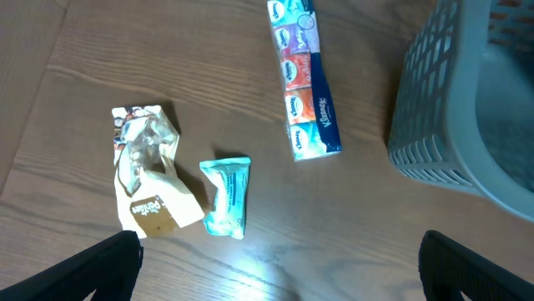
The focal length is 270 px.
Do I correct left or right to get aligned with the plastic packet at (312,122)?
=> Right, that's it.
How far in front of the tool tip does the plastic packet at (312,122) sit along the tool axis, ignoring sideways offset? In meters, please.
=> About 0.312 meters along the axis.
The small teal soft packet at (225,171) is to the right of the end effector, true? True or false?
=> False.
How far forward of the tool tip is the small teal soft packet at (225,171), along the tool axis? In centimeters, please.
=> About 28.8 centimeters.
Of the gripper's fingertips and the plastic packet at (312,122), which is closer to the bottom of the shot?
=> The gripper's fingertips are closer to the bottom edge than the plastic packet at (312,122).
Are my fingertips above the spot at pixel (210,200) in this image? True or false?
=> False.
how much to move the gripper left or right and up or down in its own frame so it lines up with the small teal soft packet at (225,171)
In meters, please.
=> Move 0.066 meters left and 0.140 meters down.
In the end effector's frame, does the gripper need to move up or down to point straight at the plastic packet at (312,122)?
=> Move down.
